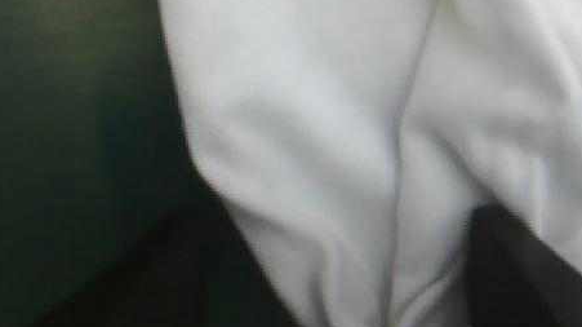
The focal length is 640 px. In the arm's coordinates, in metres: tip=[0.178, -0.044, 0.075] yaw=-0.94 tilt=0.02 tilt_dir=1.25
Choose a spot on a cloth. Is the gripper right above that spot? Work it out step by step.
Cloth: pixel (436, 13)
Spot straight below the gripper: (346, 252)
Offset right in the picture ≈ 0.016 m
Offset up in the picture ≈ 0.045 m
Picture right, in the arm's axes = (cos(yaw), sin(yaw)) = (cos(-0.94), sin(-0.94)) = (0.590, -0.808)
Picture up, in the arm's axes = (-sin(yaw), cos(yaw)) = (0.808, 0.590)
Move = offset right · picture right + offset up · picture up = 0.016 · (0.590, -0.808) + 0.045 · (0.808, 0.590) = (0.046, 0.014) m
New position = tip + move = (0.178, -0.044) + (0.046, 0.014) = (0.224, -0.030) m
Distance to move = √(0.046² + 0.014²) = 0.048 m
Lined up (within 0.02 m)? 0.048 ≥ 0.02, so no
